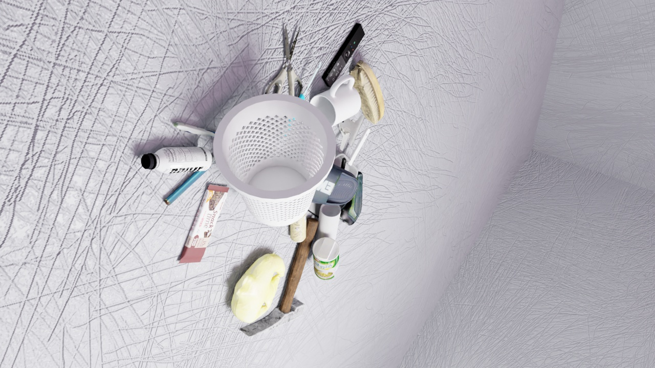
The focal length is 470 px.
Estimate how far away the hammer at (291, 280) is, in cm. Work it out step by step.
Edge pixels: (317, 221), (248, 336)
True span across the view ≈ 33.6 cm
Span in the image = √((317 - 248)² + (336 - 221)²) = 134 px
Depth = focal length · true span / span in the image = 470 · 33.6 / 134 = 117.9 cm
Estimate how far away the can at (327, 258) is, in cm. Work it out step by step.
Edge pixels: (324, 237), (328, 279)
True span across the view ≈ 11.0 cm
Span in the image = √((328 - 324)² + (279 - 237)²) = 42 px
Depth = focal length · true span / span in the image = 470 · 11.0 / 42 = 123.1 cm
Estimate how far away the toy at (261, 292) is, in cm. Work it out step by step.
Edge pixels: (273, 253), (242, 322)
True span across the view ≈ 17.1 cm
Span in the image = √((273 - 242)² + (322 - 253)²) = 76 px
Depth = focal length · true span / span in the image = 470 · 17.1 / 76 = 105.8 cm
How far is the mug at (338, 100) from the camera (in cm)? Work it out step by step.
Edge pixels: (313, 105), (353, 76)
True span across the view ≈ 10.5 cm
Span in the image = √((353 - 313)² + (105 - 76)²) = 49 px
Depth = focal length · true span / span in the image = 470 · 10.5 / 49 = 100.7 cm
